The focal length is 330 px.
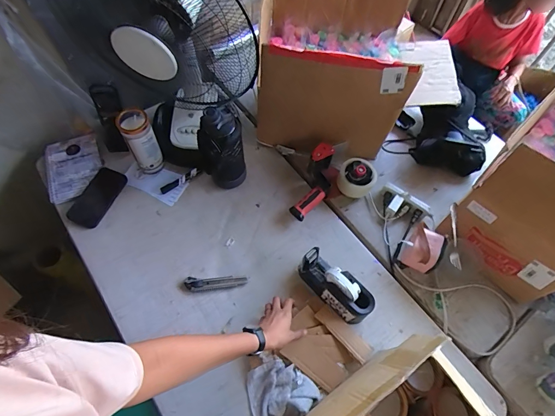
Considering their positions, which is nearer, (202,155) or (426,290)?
(426,290)

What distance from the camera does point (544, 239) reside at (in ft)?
2.306

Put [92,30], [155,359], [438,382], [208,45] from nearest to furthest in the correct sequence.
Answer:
[155,359], [438,382], [92,30], [208,45]

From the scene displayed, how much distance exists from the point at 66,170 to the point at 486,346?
3.944 ft

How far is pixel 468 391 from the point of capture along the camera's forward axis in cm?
50.3

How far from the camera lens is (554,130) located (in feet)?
2.695

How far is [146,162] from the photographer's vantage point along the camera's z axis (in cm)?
91.2

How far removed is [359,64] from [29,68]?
0.800 meters

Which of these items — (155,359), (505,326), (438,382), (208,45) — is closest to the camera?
(155,359)

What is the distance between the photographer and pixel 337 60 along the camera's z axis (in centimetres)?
74.2

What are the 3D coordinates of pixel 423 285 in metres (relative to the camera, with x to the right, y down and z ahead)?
(0.366, 0.195, 0.836)

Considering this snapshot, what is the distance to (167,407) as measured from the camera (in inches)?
27.62

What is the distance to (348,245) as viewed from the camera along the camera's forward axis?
893 mm

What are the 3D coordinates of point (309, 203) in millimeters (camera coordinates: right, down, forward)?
(84, -12, 878)

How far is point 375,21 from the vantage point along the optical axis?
981 mm

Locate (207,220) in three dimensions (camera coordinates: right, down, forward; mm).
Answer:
(-187, 33, 895)

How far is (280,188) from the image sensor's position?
3.165 ft

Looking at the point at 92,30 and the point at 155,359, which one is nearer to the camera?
the point at 155,359

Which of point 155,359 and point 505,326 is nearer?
point 155,359

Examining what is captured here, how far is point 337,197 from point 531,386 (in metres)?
0.614

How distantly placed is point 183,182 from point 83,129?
366 mm

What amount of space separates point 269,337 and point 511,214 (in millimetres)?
581

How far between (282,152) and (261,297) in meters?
0.439
